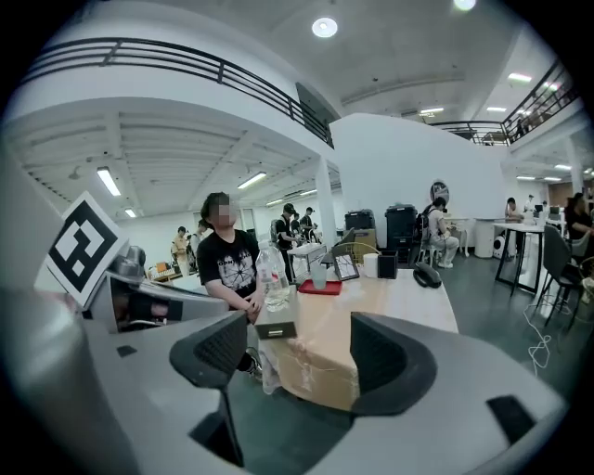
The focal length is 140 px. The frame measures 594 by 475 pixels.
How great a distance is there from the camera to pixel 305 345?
322mm

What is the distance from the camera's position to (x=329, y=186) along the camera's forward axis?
2.792m

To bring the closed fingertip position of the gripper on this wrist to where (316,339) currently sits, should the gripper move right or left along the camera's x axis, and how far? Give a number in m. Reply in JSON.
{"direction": "right", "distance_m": 0.059}

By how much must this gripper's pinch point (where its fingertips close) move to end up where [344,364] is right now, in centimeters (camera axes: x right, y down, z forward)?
(11.3, 22.1, 13.8)

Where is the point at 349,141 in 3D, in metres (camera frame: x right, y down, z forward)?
(1.273, -2.452, 2.883)

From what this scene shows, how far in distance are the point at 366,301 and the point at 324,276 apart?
211mm

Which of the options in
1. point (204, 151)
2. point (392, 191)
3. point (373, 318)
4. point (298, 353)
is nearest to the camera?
point (373, 318)

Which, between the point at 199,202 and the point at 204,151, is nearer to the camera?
the point at 204,151

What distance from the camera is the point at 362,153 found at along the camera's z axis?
2761 millimetres

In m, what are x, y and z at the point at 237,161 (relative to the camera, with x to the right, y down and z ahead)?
(-1.264, -1.680, 2.583)

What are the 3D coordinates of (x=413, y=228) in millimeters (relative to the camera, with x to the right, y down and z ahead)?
(1822, -204, 1827)

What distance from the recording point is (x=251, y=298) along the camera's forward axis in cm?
77.6

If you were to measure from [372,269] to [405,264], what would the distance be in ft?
6.878

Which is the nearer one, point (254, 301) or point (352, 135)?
point (254, 301)

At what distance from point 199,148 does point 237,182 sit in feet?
6.133

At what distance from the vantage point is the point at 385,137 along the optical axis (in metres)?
2.370

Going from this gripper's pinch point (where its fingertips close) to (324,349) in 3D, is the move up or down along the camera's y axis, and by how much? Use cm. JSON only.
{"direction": "down", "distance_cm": 21.9}

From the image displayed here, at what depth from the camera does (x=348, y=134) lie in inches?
112.44

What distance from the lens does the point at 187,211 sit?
4.372m

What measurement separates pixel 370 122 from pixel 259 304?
405.5 cm

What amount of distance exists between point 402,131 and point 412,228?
2.199 metres

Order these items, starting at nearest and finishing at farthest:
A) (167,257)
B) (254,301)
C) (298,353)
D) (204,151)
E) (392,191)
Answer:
(298,353) < (254,301) < (204,151) < (392,191) < (167,257)

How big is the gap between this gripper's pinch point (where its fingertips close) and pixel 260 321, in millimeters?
327

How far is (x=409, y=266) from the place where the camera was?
1.874 m

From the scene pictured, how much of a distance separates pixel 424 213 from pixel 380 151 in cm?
182.5

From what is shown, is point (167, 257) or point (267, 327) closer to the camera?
point (267, 327)

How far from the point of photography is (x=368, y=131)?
8.382 ft
